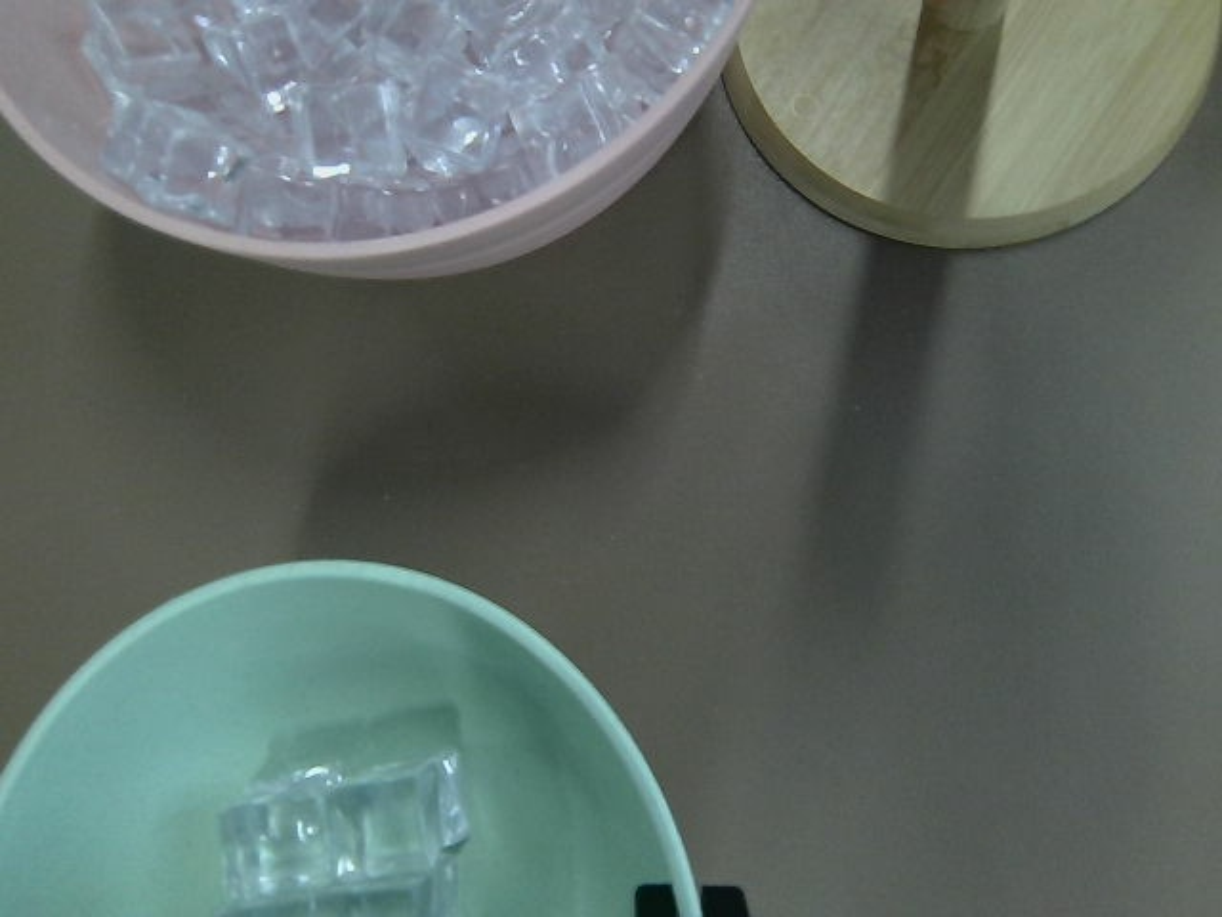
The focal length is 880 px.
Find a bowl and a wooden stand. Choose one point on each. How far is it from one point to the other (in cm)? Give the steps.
Bowl: pixel (121, 778), depth ≈ 19.0 cm
Wooden stand: pixel (944, 123), depth ≈ 26.7 cm
Difference across the image ≈ 26.8 cm
Depth difference = 26.7 − 19.0 = 7.7 cm
Straight-line distance = √(difference across the image² + depth difference²) = √(26.8² + 7.7²) = 27.9 cm
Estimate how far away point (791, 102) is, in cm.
27.2
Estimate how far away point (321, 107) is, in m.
0.23
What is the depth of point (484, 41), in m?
0.24
